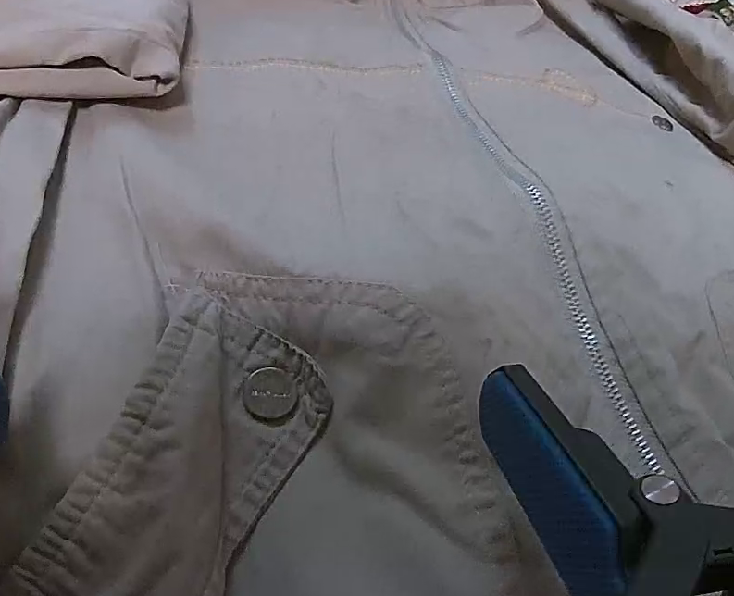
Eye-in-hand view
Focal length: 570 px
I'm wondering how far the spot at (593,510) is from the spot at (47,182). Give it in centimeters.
17.9 cm
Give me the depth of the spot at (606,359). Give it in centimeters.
17.4 cm
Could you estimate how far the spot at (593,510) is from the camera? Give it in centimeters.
7.8 cm
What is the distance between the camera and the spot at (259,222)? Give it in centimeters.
17.9 cm
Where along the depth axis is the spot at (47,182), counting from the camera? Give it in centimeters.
16.5 cm
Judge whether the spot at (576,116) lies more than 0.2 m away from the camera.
yes
